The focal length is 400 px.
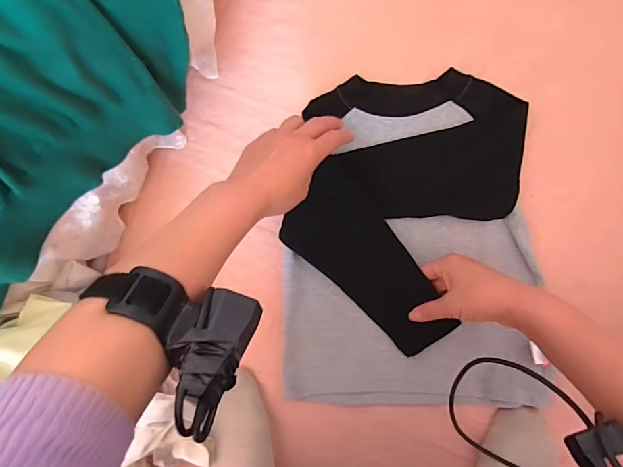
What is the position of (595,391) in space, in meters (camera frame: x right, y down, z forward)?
(0.211, 0.117, 0.299)

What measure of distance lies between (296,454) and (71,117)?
43.6cm

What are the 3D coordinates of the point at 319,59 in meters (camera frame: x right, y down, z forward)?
(0.011, -0.217, 0.503)

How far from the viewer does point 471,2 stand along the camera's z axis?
470 millimetres

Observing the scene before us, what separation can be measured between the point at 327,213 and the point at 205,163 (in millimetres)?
170

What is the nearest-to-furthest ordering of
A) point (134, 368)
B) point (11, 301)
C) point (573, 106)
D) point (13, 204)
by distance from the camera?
point (134, 368) < point (13, 204) < point (11, 301) < point (573, 106)

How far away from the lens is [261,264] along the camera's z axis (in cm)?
49.4

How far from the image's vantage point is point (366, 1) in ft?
1.63

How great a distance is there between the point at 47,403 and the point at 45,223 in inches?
9.78

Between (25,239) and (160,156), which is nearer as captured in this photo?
(25,239)

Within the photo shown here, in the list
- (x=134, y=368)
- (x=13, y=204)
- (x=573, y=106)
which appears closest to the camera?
(x=134, y=368)

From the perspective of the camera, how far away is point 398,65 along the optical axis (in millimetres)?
495

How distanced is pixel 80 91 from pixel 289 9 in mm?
287

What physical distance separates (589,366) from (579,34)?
369 millimetres

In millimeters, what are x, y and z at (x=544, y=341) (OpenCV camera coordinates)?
(191, 89, 330)

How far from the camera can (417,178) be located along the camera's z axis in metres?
0.47

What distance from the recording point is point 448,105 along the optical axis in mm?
476

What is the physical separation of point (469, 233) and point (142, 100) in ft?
1.25

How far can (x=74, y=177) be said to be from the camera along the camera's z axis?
38.0cm

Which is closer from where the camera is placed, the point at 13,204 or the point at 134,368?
the point at 134,368

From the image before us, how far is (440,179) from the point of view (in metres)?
0.47

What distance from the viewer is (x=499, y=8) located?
46.2 centimetres

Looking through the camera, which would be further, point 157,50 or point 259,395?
point 259,395
